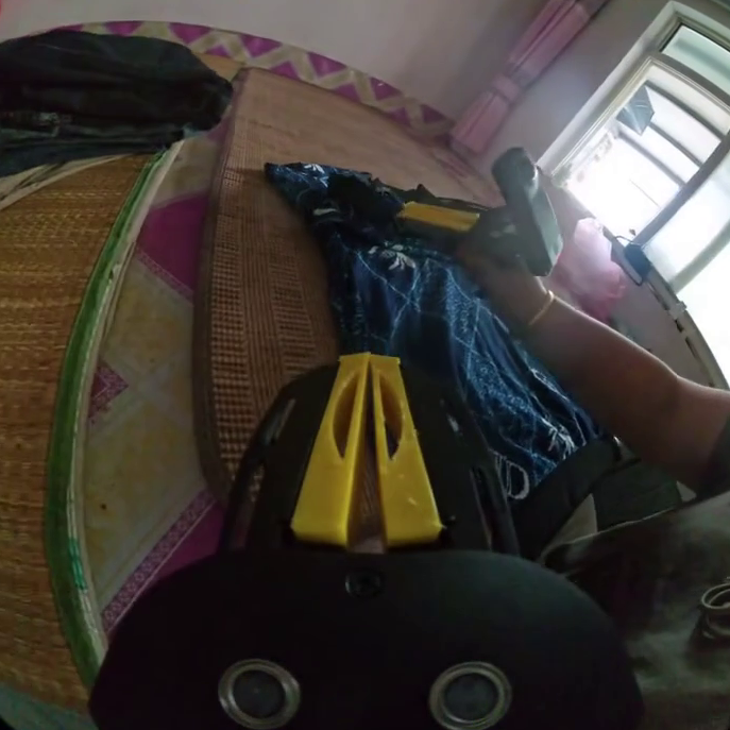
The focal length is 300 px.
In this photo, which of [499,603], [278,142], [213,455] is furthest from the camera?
[278,142]

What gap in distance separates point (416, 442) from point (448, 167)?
1.514 m

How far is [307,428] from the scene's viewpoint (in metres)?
0.088

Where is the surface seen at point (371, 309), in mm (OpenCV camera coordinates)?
(7, -63, 341)

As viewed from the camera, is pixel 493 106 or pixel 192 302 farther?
pixel 493 106

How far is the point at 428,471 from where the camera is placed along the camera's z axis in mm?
75

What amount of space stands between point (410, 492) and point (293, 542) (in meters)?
0.031

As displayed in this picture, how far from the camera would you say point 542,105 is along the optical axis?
1192mm

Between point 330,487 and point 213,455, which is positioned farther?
point 213,455

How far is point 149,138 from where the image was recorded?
26.7cm

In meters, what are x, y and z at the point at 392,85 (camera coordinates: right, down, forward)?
(0.155, -1.726, 1.366)

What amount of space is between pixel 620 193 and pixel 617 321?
2.629ft

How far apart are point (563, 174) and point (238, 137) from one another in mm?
1734

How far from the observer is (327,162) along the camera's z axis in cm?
56.0

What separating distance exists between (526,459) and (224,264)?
16.01 inches

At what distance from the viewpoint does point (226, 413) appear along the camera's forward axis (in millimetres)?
204

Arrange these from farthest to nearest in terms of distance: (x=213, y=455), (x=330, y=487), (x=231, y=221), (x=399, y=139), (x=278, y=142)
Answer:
1. (x=399, y=139)
2. (x=278, y=142)
3. (x=231, y=221)
4. (x=213, y=455)
5. (x=330, y=487)

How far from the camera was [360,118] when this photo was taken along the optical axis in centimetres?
104.7

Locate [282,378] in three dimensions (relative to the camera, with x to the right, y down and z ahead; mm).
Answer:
(-70, 12, 247)

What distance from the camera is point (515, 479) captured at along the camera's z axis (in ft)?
0.983

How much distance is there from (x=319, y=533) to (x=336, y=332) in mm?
255

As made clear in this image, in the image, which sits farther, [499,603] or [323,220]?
[323,220]

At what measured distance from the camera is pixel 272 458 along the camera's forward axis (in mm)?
79
